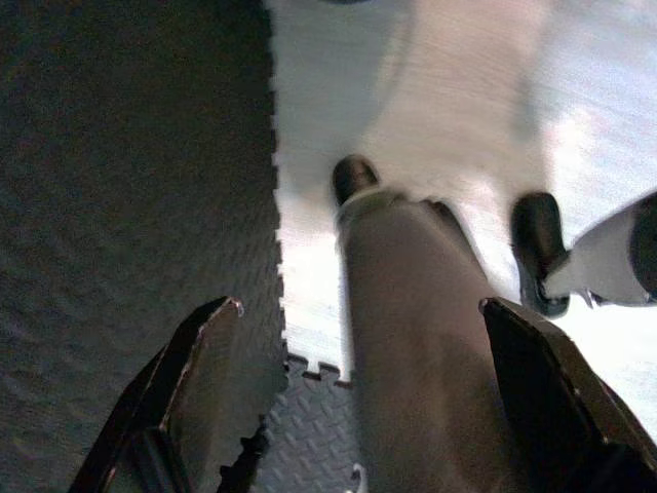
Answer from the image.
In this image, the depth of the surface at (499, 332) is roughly 101 millimeters.
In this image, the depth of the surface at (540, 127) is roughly 566 millimeters.
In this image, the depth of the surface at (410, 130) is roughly 570 millimeters.
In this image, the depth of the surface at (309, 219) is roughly 635 millimeters.
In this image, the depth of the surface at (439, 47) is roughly 552 millimeters.
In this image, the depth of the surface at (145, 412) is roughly 70 millimeters.
